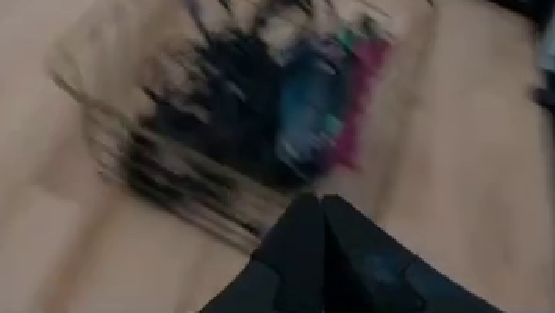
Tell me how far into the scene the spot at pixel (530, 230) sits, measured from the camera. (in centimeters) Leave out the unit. 51.8
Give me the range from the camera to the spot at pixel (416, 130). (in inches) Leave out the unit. 21.8
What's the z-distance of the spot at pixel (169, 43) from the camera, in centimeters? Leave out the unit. 51.7
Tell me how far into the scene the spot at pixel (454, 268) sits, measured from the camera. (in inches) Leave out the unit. 18.4
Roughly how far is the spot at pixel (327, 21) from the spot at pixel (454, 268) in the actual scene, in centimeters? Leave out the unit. 32.0
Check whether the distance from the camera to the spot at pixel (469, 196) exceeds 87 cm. no
